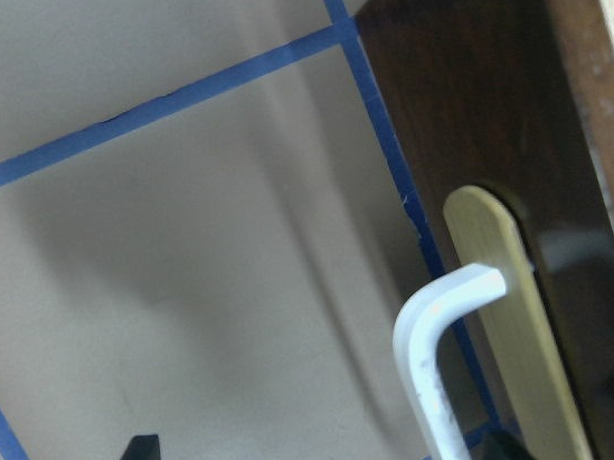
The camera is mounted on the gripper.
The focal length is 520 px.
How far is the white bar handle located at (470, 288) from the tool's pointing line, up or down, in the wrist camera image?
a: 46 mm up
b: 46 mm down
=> a
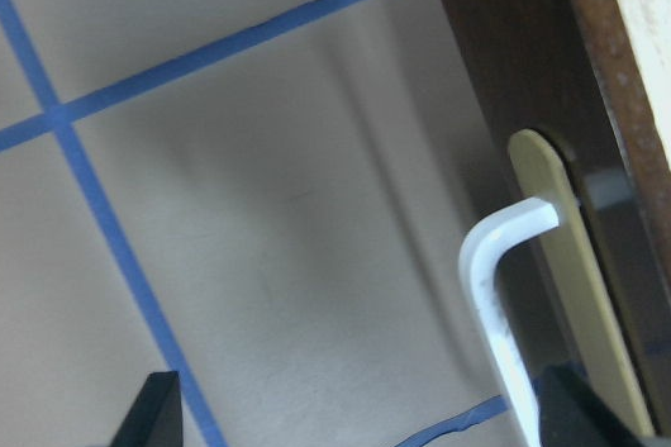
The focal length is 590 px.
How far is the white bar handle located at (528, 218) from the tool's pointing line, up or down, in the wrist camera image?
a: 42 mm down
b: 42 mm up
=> b
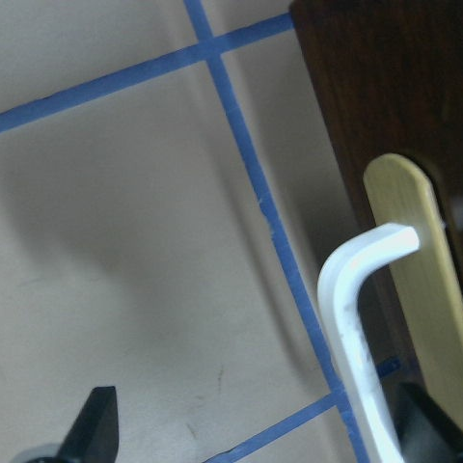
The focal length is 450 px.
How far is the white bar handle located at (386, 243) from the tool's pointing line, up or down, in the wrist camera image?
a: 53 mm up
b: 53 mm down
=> a
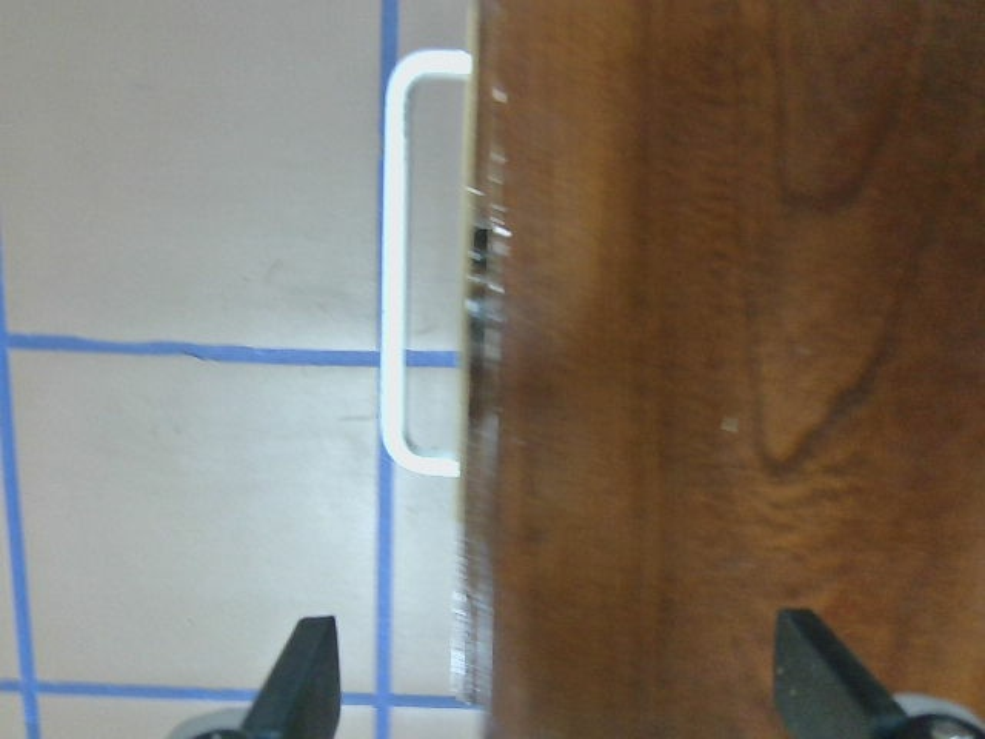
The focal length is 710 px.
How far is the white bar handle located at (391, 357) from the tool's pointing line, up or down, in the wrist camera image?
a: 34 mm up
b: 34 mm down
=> a
